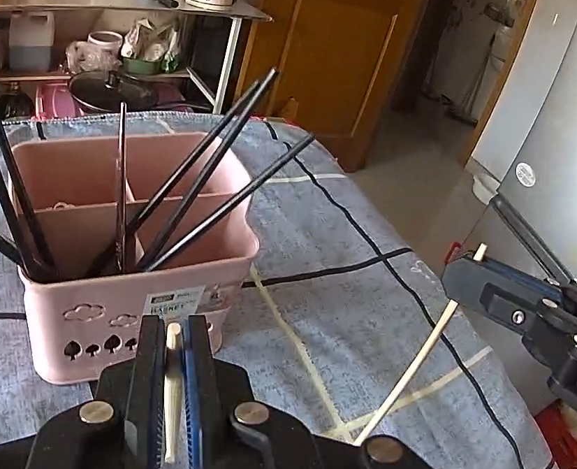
As for the surface at (383, 398) and the surface at (526, 56), the farther away is the surface at (526, 56).
Comparing the surface at (480, 71) and the surface at (146, 156), the smaller distance from the camera belongs to the surface at (146, 156).
The surface at (279, 49) appears at a camera distance of 146.8 centimeters.
